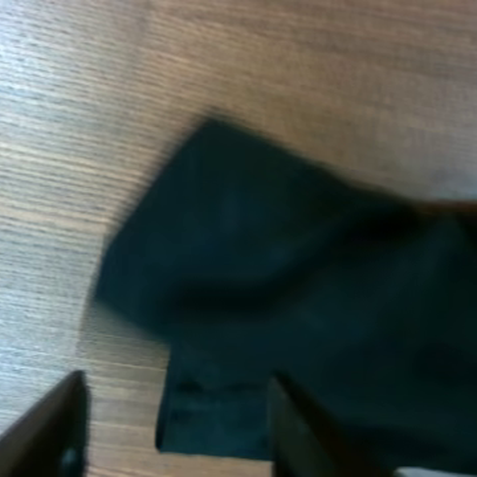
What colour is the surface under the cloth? Brown, with a greyish sheen
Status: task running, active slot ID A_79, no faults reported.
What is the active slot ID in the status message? A_79
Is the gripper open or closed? The gripper is open, with a gap between its two fingers.
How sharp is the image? The image is rather soft, with visible blur on the cloth and the gripper fingers.
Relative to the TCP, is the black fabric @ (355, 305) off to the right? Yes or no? Yes.
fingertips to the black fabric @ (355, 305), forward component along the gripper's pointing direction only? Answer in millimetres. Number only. 90
